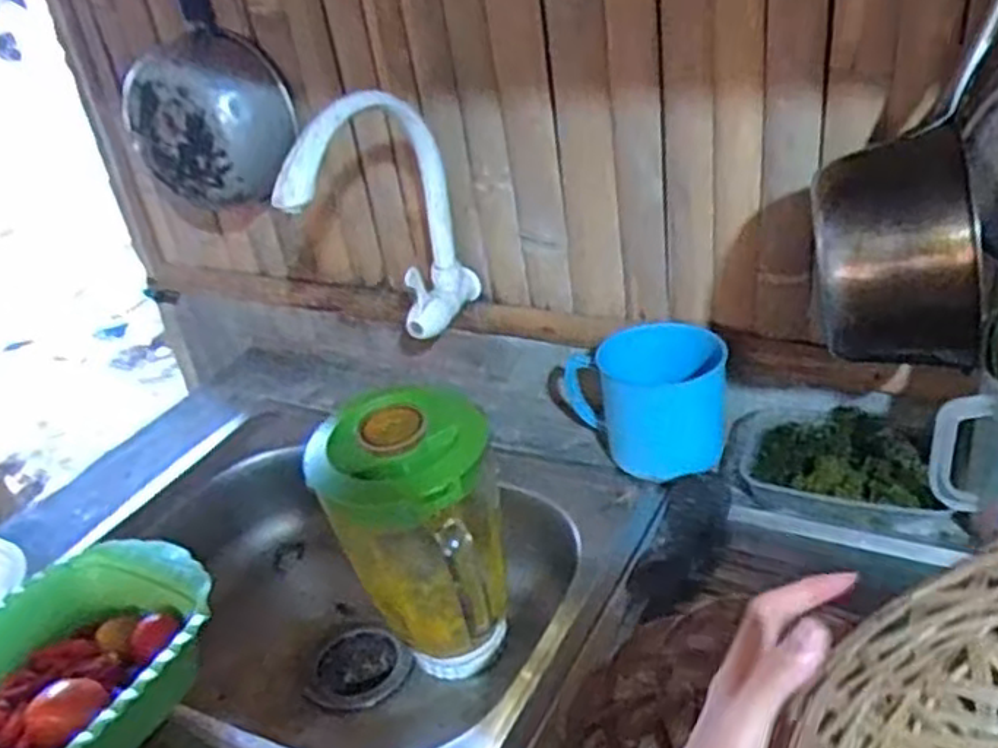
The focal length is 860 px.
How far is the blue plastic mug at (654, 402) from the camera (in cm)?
80.2
